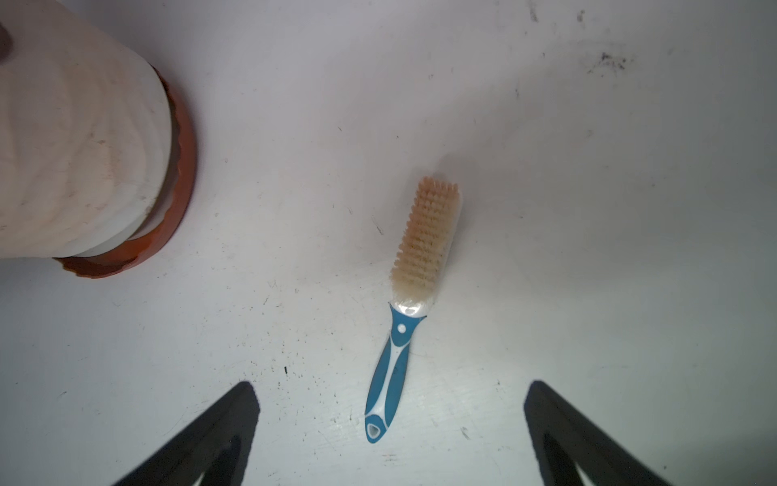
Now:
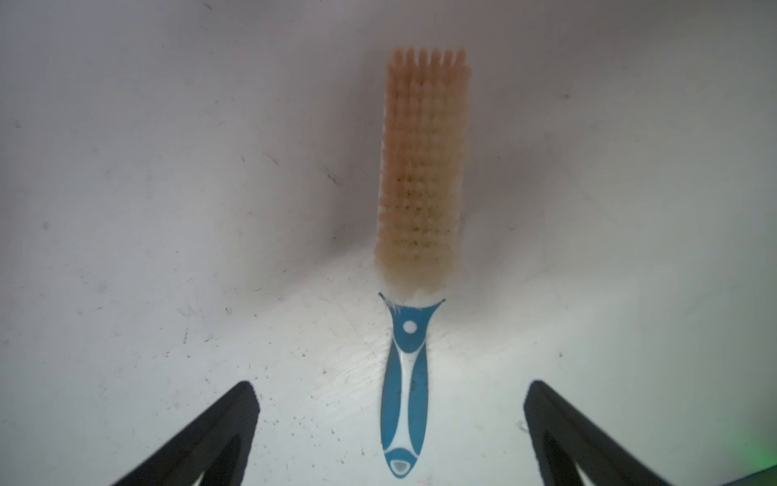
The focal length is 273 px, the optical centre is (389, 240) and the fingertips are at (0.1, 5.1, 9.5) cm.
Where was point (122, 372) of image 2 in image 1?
[220, 312]
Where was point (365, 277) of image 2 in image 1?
[382, 292]
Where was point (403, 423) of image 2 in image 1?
[382, 396]
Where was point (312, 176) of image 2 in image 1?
[368, 225]
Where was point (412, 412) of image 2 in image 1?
[390, 389]
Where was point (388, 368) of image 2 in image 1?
[382, 355]
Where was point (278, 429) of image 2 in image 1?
[300, 382]
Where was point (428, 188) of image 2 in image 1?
[425, 246]
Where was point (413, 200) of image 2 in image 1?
[416, 250]
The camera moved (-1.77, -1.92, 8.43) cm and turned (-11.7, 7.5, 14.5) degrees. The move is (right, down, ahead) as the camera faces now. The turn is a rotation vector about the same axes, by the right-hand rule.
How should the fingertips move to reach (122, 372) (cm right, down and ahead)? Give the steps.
Match in image 1: (220, 312)
Lens distortion: small
With the camera's turn undone = (220, 312) rotated by (11.7, -7.5, -14.5) degrees = (195, 305)
Parallax in x = 195 - 122 = 73 px
Pixels from centre = 195 - 389 = -194 px
Depth = (focal length × move right - pixels from centre × move ahead) / parallax = (273 × (-1.77) - (-194) × 8.43) / 73 = (-483.21 - (-1635.42)) / 73 = 1152.21 / 73 = 15.8 cm
Right of the camera ≈ -15.5 cm
Down from the camera ≈ 7.2 cm
Offset = (right, down, depth) - fingertips = (-15.5, 7.2, 15.8) - (0.1, 5.1, 9.5) = (-15.6, 2.1, 6.3) cm
Would closing now pinch that exact spot? no
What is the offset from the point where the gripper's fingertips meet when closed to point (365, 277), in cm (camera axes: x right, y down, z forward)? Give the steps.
Match in image 1: (382, 292)
Lens distortion: small
With the camera's turn undone = (382, 292) rotated by (11.7, -7.5, -14.5) degrees = (353, 241)
Parallax in y = 241 - 277 = -36 px
Pixels from centre = 241 - 240 = 1 px
Depth = (focal length × move down - pixels from centre × move ahead) / parallax = (273 × (-1.92) - 1 × 8.43) / (-36) = (-524.16 - 8.43) / (-36) = -532.59 / (-36) = 14.8 cm
Right of the camera = (x - centre x) × depth / focal length = (365 - 389) × 14.8 / 273 = -1.3 cm
Down from the camera = (y - centre y) × depth / focal length = (277 - 240) × 14.8 / 273 = 2.0 cm
Offset = (right, down, depth) - fingertips = (-1.3, 2.0, 14.8) - (0.1, 5.1, 9.5) = (-1.4, -3.1, 5.3) cm
Would closing now pinch that exact spot? no
